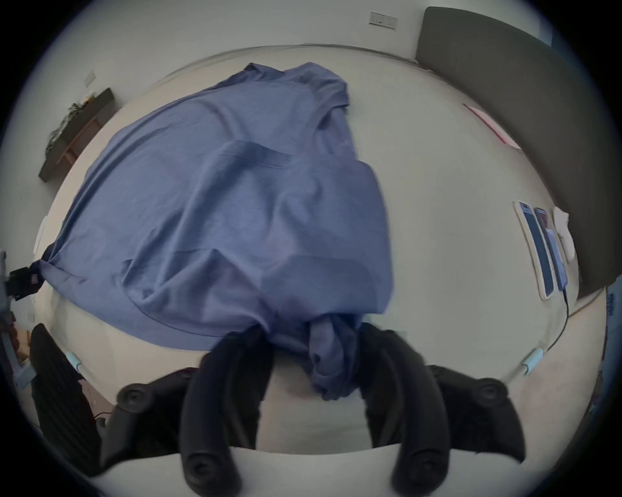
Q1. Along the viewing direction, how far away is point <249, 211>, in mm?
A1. approximately 143 mm

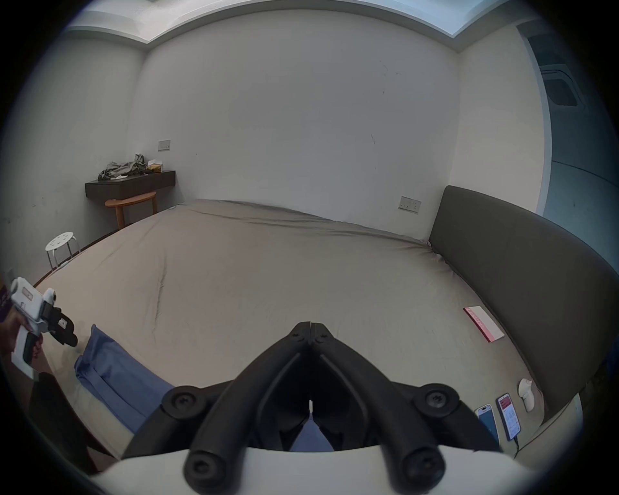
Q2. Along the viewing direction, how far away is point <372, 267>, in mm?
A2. approximately 784 mm

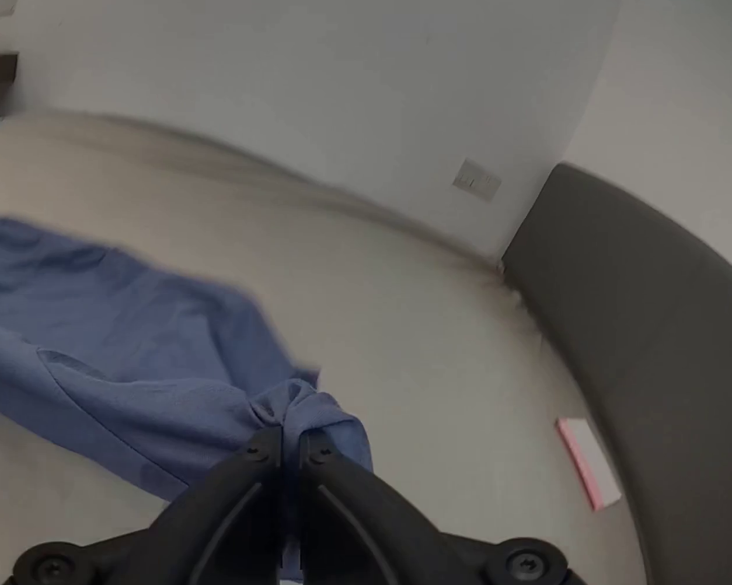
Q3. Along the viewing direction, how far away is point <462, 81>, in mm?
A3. approximately 990 mm

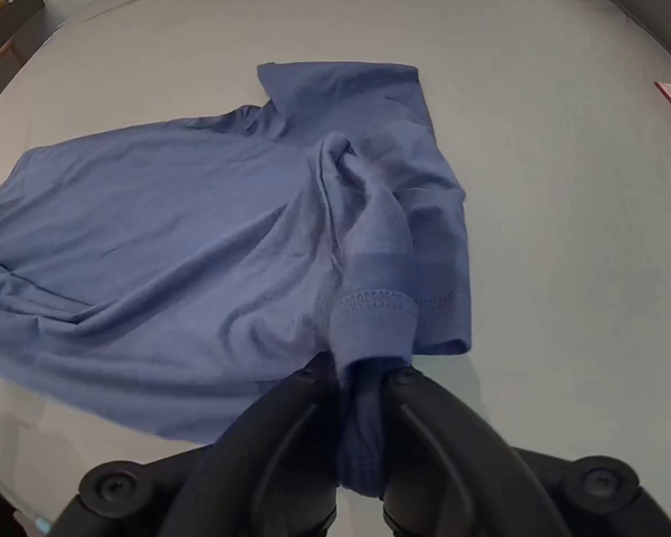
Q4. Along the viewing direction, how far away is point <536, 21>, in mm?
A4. approximately 379 mm

